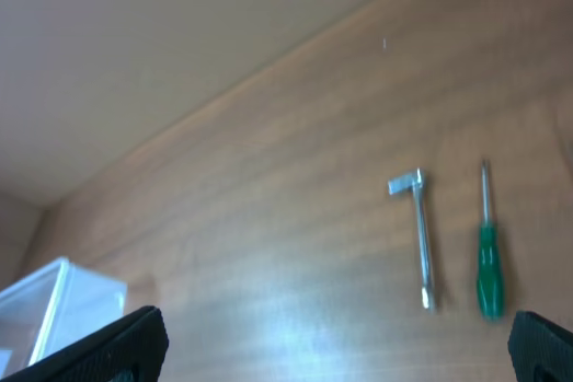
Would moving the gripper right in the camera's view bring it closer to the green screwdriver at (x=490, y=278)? yes
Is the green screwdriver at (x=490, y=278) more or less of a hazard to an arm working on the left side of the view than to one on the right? less
